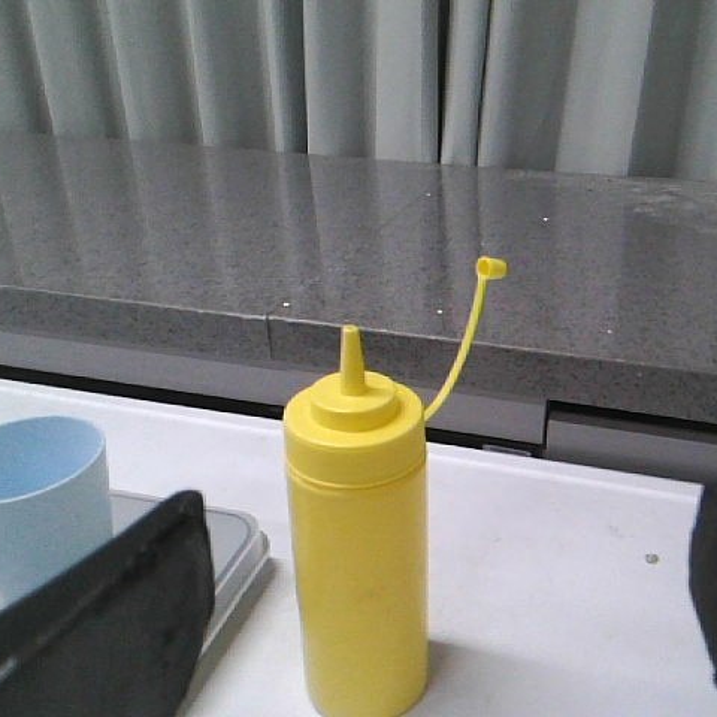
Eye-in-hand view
**Question:** L/R offset to the cup from the tips (centimetres)? Roughly is fine. Format: JSON Positive means right.
**Answer:** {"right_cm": -19}

**Question:** What is the remaining forward travel for the fingers to reach the cup (centimetres)? Roughly is fine. Format: JSON
**Answer:** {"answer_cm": 19}

